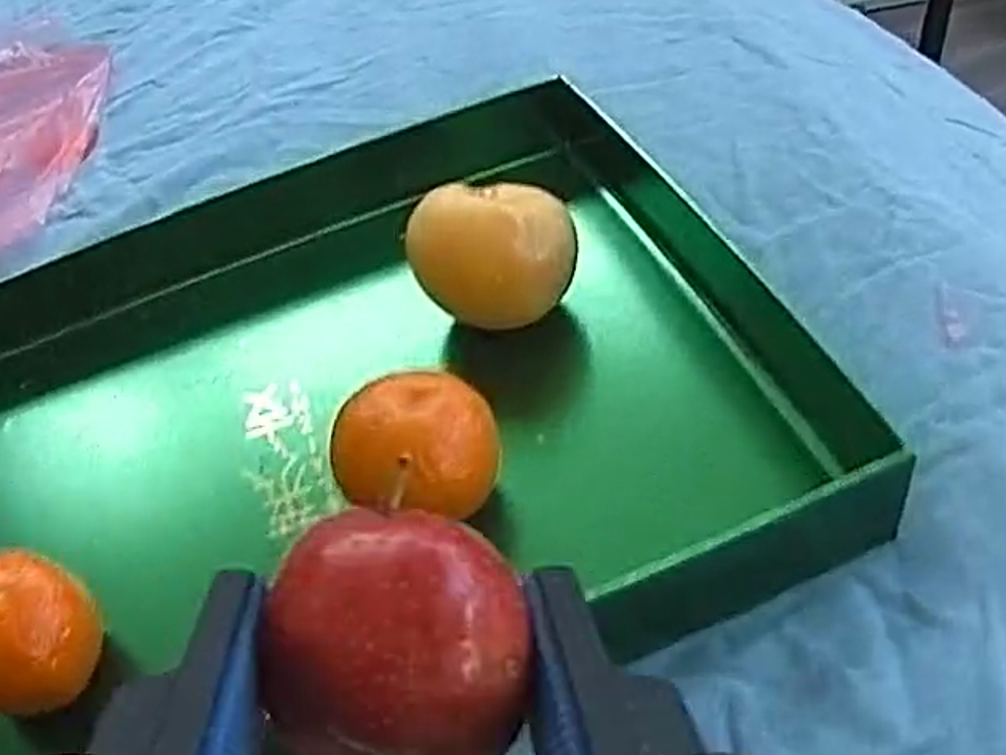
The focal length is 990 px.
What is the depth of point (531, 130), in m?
0.384
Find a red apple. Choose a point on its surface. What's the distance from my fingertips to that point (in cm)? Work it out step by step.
Where the fingertips would meet: at (399, 612), depth ≈ 12.9 cm
Red apple: at (397, 642), depth ≈ 10.1 cm
Ahead = object depth − fingertip depth = 10.1 − 12.9 = -2.8 cm
Right of the fingertips ≈ 0.0 cm
Down from the fingertips ≈ -0.4 cm
Distance = √(ahead² + right² + down²) = √((-2.8)² + 0.0² + (-0.4)²) = 2.8 cm
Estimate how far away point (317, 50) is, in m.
0.523
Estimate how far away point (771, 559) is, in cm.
21.6
